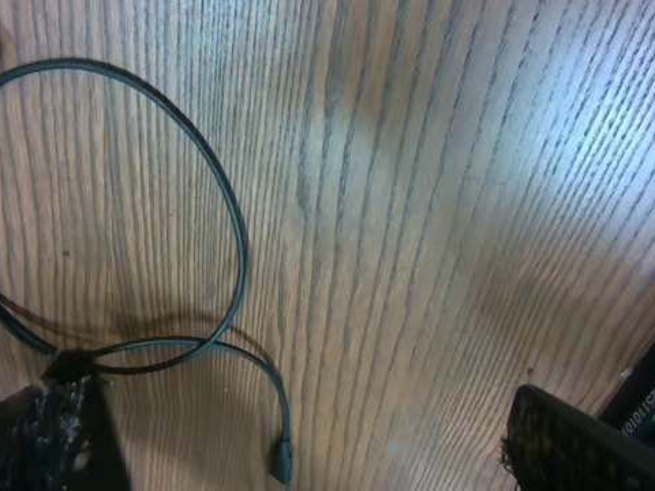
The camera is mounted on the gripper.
### Pick the nearer of the surface at (21, 29) and the surface at (554, 248).
the surface at (21, 29)

### Pick the nearer of the surface at (339, 276) and the surface at (158, 111).
the surface at (158, 111)

### Pick the nearer of the surface at (3, 315) and the surface at (405, 62).
the surface at (405, 62)

### What's the distance between the surface at (21, 29) and the surface at (3, 315)?
16.9 cm

### So how far away from us is the surface at (108, 142) in this picture?
20.5 cm

### Quick check: how far is the surface at (108, 142) from the surface at (554, 248)?
22.4 cm

